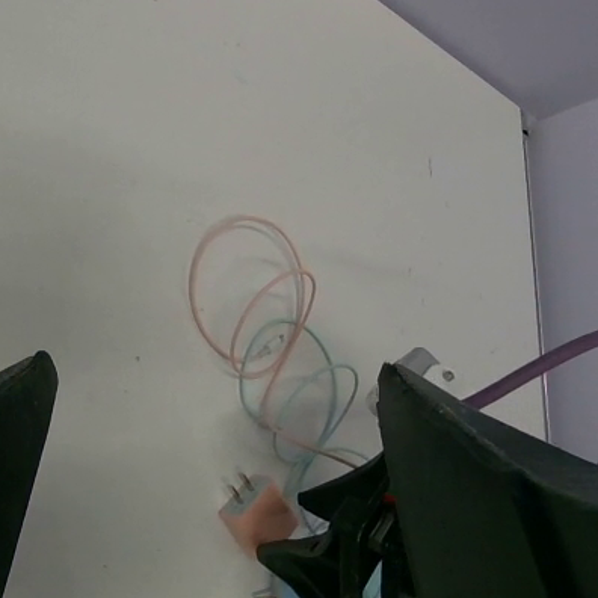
How far forward along the gripper's axis does the plug at (x=258, y=517) sit relative to the gripper's fingertips in centimetres? No need to be exact. Digits only.
=> 7
Sideways distance, fingertips to the plug at (x=258, y=517) in centimetres? No need to be exact.
=> right 2
